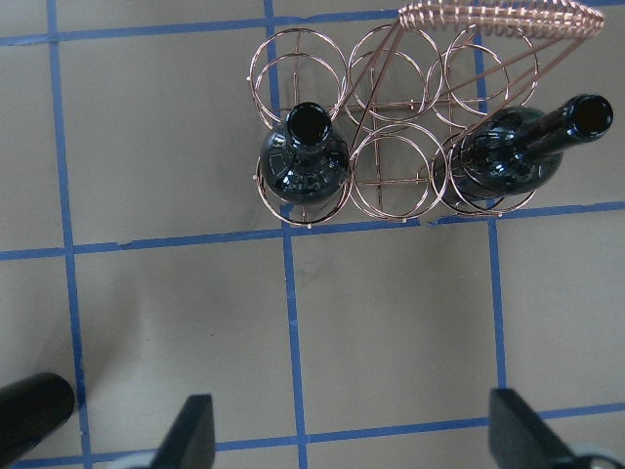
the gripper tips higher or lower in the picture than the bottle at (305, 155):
lower
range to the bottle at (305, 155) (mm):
287
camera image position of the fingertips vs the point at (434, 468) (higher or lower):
higher
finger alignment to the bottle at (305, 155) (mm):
left: 19, up: 97
